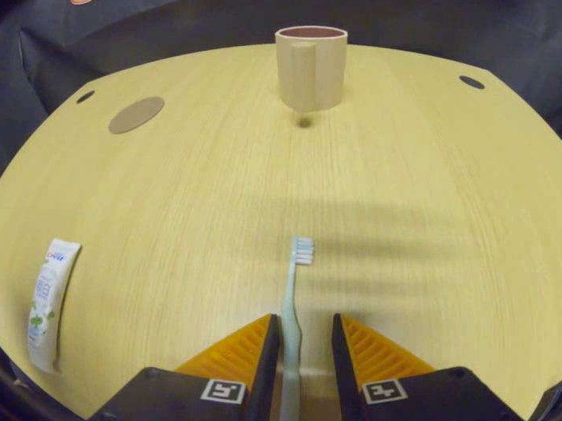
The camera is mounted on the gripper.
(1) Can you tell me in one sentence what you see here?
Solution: A gripper with black and orange fingers is over a light wooden table with a pale toothbrush between its fingers, a tube at the left and a cup at the far side.
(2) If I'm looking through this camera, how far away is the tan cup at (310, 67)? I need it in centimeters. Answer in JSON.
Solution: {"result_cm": 20}
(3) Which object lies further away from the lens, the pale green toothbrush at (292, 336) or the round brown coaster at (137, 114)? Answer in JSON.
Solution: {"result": "round brown coaster"}
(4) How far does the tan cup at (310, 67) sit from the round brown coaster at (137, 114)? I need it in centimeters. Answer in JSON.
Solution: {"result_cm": 26}
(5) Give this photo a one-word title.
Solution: Toothbrush
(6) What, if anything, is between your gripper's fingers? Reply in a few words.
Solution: A pale toothbrush's handle
